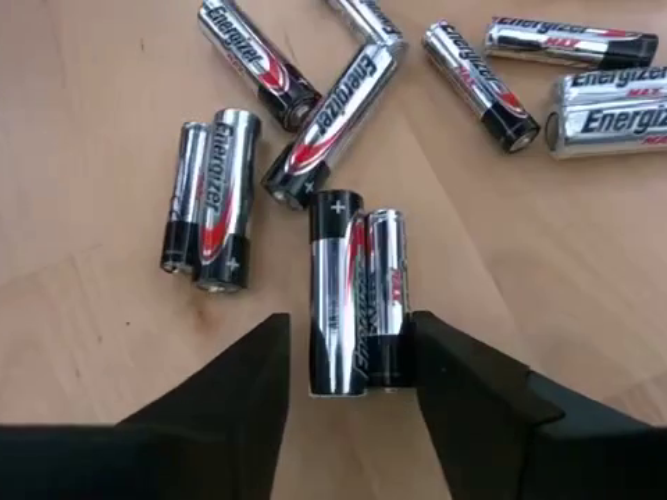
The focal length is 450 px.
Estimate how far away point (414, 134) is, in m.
0.122
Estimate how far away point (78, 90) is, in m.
0.142
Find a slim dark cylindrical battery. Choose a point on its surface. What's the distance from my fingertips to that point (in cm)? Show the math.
Where the fingertips would meet: pixel (359, 333), depth ~ 11.0 cm
Slim dark cylindrical battery: pixel (336, 349), depth ~ 9.9 cm
Forward = object depth - fingertip depth = 9.9 - 11.0 = -1.1 cm
Right of the fingertips ~ -0.6 cm
Down from the fingertips ~ 0.2 cm
Total distance = sqrt(forward**2 + right**2 + down**2) = sqrt((-1.1)**2 + (-0.6)**2 + 0.2**2) = 1.3 cm
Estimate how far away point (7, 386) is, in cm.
11.7
